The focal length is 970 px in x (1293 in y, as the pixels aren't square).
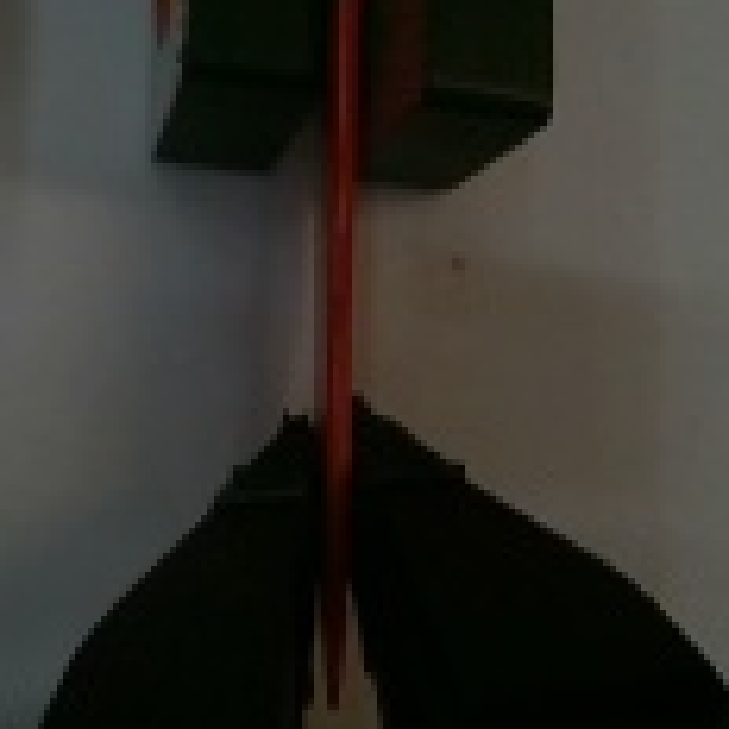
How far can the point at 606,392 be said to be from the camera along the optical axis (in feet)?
0.55

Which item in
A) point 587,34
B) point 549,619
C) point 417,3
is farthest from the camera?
point 587,34

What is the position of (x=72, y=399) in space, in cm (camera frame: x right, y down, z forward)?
(-4.4, 0.4, 14.3)

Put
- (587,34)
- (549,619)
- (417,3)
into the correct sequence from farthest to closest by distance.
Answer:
(587,34) > (417,3) > (549,619)

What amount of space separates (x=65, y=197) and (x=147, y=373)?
0.02m

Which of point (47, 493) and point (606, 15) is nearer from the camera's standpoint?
point (47, 493)

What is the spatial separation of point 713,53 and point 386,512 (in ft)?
0.35

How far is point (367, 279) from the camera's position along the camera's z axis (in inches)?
6.20

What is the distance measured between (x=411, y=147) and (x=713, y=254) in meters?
0.07

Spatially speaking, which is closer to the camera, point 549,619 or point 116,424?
point 549,619

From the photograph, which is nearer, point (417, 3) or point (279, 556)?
point (279, 556)

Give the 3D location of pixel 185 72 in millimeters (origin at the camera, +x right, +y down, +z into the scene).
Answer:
(-22, -27, 118)

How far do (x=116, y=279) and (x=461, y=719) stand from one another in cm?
8.7

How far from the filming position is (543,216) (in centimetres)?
16.7

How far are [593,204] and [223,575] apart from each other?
0.10 m

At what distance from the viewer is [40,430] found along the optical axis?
141 millimetres

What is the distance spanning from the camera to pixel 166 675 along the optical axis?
0.08 meters

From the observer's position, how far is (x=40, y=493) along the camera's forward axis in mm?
141

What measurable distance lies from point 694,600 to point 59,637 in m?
0.10

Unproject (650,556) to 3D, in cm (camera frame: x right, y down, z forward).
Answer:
(4.8, 2.4, 16.8)

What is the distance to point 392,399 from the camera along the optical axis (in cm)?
15.7

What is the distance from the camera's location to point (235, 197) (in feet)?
0.50

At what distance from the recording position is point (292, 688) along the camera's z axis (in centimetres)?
8.3
